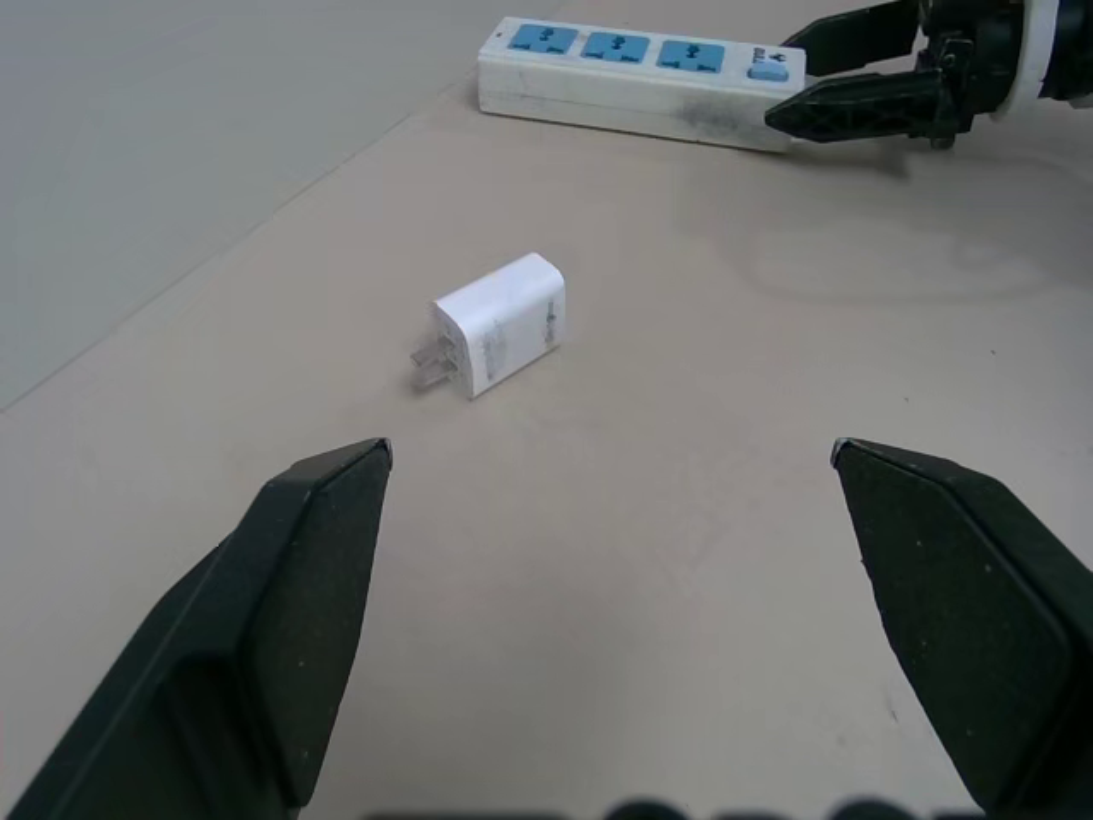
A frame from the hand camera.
1. After exchanging the positions of the power strip at 692,89 and the white charger at 499,323, would the camera see the white charger at 499,323 as the nearer of the two?
No
2. When the white charger at 499,323 is pulled away from the power strip at 692,89, which side of the white charger at 499,323 goes last, left or right?
Right
3. Is the sign of range_to(the power strip at 692,89) minus range_to(the white charger at 499,323) negative or positive?
Positive
4. If a divider were set up midway between the power strip at 692,89 and the white charger at 499,323, which compartment would the power strip at 692,89 end up in, from the camera's view: right or left?
Right
